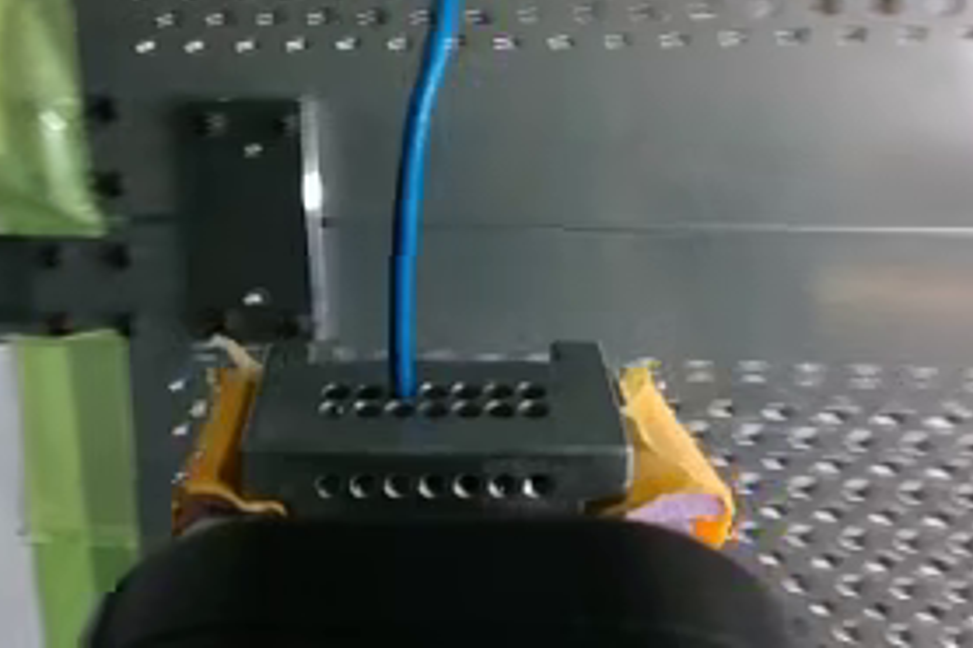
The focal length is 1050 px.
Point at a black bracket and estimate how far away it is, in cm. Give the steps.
Location: (253, 183)
Opposite edges: (246, 103), (258, 341)
Size in pixels = √((258 − 246)² + (341 − 103)²) = 238 px
Real size ≈ 9.5 cm
Depth = focal length × real size ÷ size in pixels = 1050 × 9.5 ÷ 238 = 41.9 cm
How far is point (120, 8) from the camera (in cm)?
40.9
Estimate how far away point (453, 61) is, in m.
0.39
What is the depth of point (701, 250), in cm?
39.5
